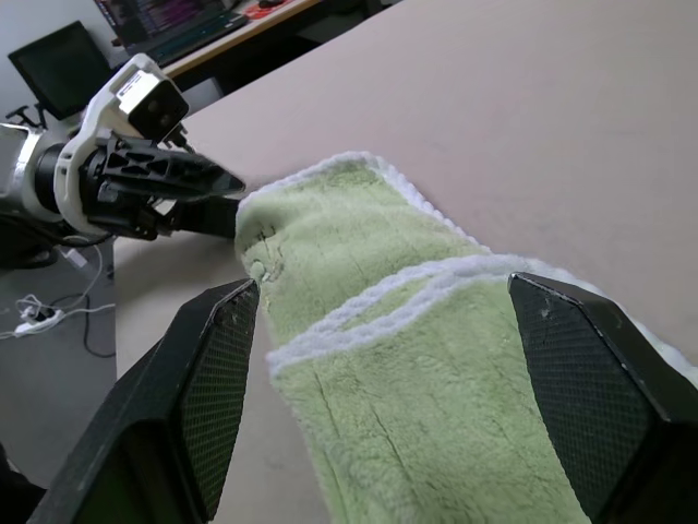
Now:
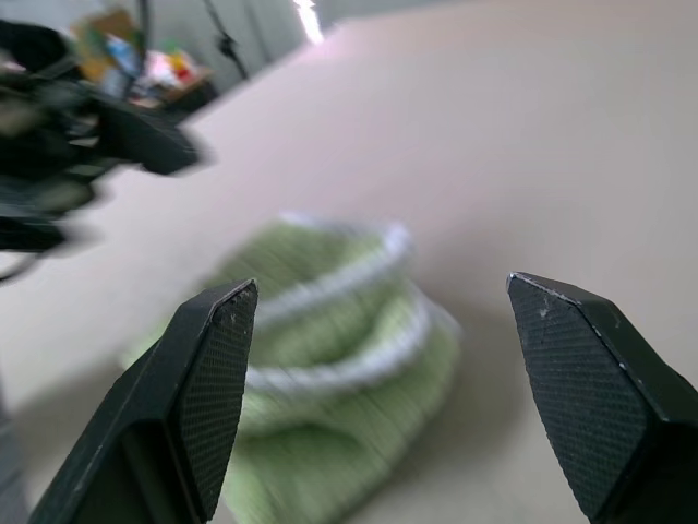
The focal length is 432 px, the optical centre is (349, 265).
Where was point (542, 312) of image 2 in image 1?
on the gripper
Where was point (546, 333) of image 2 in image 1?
on the gripper
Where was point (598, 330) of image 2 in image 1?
on the gripper
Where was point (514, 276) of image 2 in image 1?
on the gripper
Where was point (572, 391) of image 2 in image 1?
on the gripper
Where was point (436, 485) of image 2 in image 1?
out of view
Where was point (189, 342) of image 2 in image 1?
on the gripper
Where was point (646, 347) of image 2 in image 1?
on the gripper
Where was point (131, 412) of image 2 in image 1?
on the gripper
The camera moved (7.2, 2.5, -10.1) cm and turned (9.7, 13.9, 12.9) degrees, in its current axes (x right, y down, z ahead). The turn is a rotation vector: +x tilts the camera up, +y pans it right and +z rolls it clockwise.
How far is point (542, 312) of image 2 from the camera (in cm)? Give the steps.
Match in image 1: it moves with the camera, so can't triangulate
Depth ≈ 8.7 cm
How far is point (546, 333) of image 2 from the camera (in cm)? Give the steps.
Match in image 1: it moves with the camera, so can't triangulate
Depth ≈ 8.5 cm
